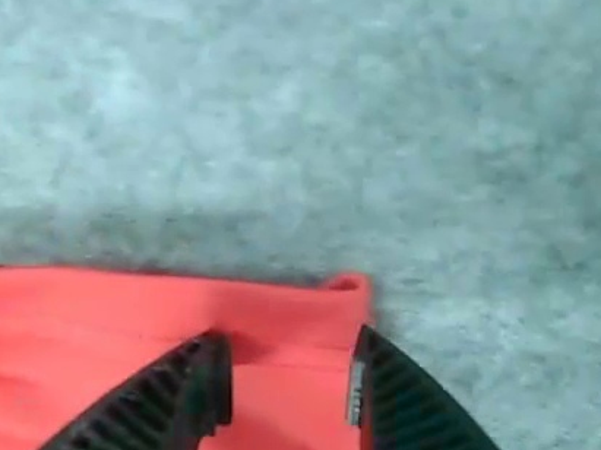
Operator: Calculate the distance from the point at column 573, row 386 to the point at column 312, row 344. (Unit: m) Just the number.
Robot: 0.06
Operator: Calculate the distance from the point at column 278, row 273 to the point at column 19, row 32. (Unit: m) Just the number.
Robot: 0.06
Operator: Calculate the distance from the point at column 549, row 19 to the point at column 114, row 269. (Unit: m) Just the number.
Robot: 0.09
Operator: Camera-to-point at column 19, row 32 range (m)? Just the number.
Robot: 0.11
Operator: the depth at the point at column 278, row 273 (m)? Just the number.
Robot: 0.13
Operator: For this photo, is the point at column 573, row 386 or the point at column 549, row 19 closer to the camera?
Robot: point at column 549, row 19
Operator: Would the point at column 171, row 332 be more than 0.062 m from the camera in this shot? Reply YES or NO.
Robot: YES
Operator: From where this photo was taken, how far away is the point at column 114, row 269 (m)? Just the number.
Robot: 0.13
